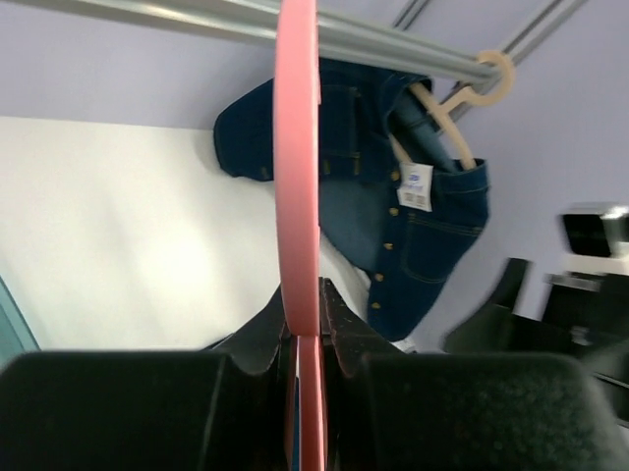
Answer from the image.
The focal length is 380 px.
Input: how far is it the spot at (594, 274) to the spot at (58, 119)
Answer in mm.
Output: 853 mm
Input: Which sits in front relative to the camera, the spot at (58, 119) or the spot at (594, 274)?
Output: the spot at (594, 274)
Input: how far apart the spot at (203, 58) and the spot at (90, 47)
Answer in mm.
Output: 193 mm
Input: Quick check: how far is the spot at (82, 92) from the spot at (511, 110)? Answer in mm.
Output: 771 mm
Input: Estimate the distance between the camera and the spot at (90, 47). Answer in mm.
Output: 617 mm
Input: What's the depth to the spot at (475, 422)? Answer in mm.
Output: 31 mm
